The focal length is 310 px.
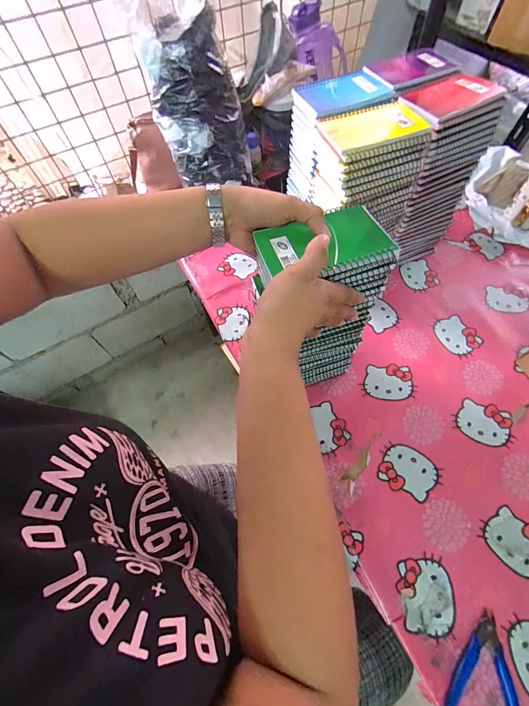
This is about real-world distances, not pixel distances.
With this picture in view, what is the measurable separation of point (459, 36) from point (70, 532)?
132.8 centimetres

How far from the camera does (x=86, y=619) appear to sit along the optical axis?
0.16 meters

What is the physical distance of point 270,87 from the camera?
70.4 centimetres

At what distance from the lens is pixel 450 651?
0.38 meters

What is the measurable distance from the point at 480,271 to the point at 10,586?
814 mm

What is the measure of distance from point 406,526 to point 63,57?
1.08 metres

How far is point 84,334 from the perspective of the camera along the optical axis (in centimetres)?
112.7

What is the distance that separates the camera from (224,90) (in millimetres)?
599

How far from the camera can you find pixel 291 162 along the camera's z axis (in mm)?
576

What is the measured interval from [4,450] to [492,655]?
56.2 cm

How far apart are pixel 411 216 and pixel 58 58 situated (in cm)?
77.9

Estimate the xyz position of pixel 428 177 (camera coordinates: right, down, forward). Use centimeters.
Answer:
(26.4, -28.3, 50.0)

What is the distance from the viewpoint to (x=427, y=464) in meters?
0.48

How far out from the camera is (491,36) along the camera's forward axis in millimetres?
749

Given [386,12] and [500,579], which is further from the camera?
[386,12]

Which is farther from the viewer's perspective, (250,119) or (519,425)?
(250,119)

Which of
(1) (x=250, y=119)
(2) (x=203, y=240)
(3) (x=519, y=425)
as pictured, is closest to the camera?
(2) (x=203, y=240)

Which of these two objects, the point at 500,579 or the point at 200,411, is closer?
the point at 500,579

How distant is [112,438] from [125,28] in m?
0.85

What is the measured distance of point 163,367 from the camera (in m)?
1.37

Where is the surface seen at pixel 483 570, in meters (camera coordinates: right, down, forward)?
(0.293, 0.291, 0.415)

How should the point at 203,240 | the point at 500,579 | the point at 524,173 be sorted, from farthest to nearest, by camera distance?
the point at 524,173
the point at 500,579
the point at 203,240

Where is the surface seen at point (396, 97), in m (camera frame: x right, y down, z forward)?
(0.196, -0.377, 0.458)
